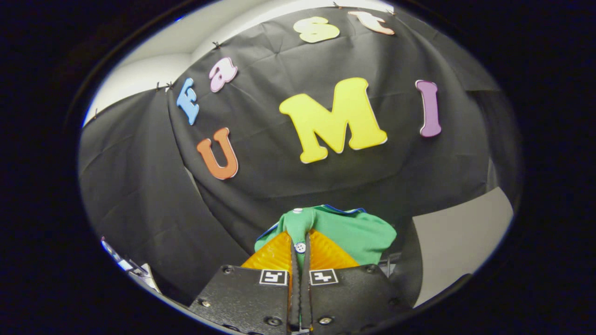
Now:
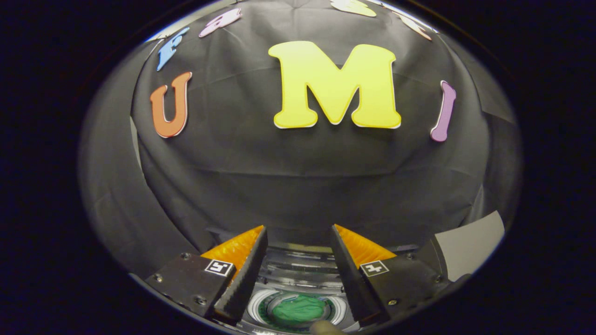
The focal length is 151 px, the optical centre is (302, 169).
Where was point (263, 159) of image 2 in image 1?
[301, 184]
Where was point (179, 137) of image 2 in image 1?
[235, 178]
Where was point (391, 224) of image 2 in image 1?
[412, 212]
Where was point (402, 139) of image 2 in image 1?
[395, 147]
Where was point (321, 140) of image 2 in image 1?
[335, 164]
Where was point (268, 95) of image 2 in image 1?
[291, 141]
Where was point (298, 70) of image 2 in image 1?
[304, 121]
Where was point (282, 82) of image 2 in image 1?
[297, 132]
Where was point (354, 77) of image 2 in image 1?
[342, 115]
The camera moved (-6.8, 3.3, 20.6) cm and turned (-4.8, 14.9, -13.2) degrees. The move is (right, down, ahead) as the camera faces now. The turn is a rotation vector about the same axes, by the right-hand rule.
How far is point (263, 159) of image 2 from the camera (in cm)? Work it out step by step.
In image 1: (301, 184)
Lens distortion: small
Without the rotation = (301, 184) rotated by (4.8, -14.9, 13.2) degrees = (259, 166)
Parallax in y = 166 − 159 = 7 px, too small to triangulate
Depth ≈ 44.7 cm
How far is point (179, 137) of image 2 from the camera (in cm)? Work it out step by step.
In image 1: (235, 178)
Lens distortion: too large to triangulate
Depth ≈ 42.6 cm
